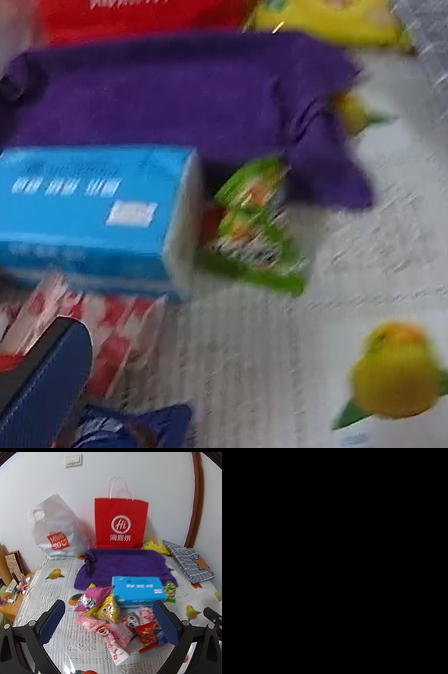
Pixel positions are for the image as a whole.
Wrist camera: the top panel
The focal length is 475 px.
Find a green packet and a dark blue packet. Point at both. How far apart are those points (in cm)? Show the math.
Green packet: pixel (254, 231), depth ≈ 26.9 cm
Dark blue packet: pixel (128, 446), depth ≈ 19.4 cm
Gap across the image ≈ 11.5 cm
Depth gap = 26.9 - 19.4 = 7.5 cm
Straight-line distance = √(gap across the image² + depth gap²) = √(11.5² + 7.5²) = 13.7 cm
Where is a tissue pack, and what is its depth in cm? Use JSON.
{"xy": [85, 215], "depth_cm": 25.5}
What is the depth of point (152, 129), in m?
0.402
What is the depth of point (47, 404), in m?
0.082
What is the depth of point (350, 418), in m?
0.223
